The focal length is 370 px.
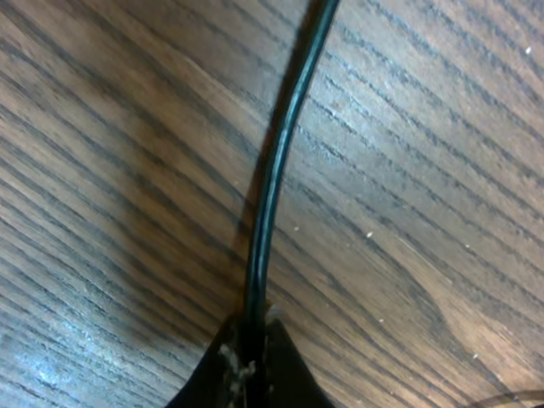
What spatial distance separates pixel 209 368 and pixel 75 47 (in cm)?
6.9

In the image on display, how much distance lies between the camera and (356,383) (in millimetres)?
107

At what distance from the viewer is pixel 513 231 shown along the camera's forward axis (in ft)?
0.341

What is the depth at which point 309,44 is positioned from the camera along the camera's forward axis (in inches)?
3.21

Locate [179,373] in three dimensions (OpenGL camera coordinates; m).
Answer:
(-0.025, -0.045, -0.096)

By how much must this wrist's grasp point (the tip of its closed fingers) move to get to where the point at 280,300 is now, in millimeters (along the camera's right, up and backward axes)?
(7, 9, -1)

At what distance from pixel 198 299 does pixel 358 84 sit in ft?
0.213

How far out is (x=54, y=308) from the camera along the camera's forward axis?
0.086 m

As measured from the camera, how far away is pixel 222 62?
0.080 meters

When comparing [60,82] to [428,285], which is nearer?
[60,82]

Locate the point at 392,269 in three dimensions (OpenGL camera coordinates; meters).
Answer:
(0.032, -0.018, -0.100)

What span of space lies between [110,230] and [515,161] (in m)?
0.104

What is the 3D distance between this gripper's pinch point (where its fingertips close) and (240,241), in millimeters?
25

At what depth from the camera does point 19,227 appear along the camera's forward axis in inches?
3.17

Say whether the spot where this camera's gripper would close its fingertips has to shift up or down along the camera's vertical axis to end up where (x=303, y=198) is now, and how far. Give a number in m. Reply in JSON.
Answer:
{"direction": "up", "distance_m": 0.035}

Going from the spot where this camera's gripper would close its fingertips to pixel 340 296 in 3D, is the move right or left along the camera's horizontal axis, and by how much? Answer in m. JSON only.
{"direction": "right", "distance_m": 0.023}

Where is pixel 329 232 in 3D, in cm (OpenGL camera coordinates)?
(1.4, -0.7, -9.4)

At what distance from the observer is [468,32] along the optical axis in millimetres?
88

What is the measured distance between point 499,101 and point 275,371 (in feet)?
0.276

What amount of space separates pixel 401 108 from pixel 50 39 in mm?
79

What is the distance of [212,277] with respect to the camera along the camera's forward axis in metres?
0.091

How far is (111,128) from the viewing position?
7.9 centimetres

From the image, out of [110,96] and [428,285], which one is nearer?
[110,96]

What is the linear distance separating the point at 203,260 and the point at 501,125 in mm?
83
